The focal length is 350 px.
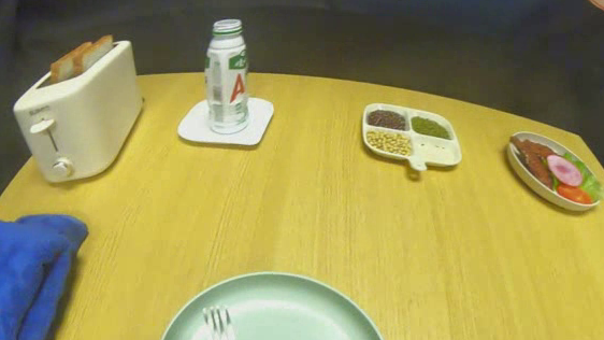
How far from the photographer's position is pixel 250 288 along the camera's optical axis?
0.981ft

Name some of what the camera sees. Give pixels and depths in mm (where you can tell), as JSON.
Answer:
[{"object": "white toaster", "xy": [77, 119]}, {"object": "blue cloth", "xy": [13, 291]}, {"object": "table", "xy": [423, 249], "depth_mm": 374}, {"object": "plate", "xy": [316, 335], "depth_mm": 273}, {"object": "bottle", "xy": [227, 76], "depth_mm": 445}, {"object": "white coaster", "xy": [198, 130], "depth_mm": 519}]

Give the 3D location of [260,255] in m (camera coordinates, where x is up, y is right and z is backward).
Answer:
(-0.101, -0.045, -0.355)

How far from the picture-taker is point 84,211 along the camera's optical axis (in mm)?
394

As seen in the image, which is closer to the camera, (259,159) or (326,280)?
(326,280)

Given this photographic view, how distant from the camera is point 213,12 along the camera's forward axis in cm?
60.7

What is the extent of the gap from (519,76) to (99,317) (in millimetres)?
842

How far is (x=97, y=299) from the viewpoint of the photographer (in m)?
0.298

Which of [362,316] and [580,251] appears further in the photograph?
[580,251]

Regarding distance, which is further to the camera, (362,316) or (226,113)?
(226,113)

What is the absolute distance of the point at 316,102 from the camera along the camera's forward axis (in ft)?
2.046

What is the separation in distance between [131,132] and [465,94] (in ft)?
2.136

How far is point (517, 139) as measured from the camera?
54.9 centimetres

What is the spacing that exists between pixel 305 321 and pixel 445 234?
0.715 ft

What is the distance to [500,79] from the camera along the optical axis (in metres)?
0.631

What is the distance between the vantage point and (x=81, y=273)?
321mm

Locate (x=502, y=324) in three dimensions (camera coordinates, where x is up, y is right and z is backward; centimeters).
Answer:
(-18.2, 21.4, -29.0)

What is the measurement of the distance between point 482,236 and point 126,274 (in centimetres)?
43.2
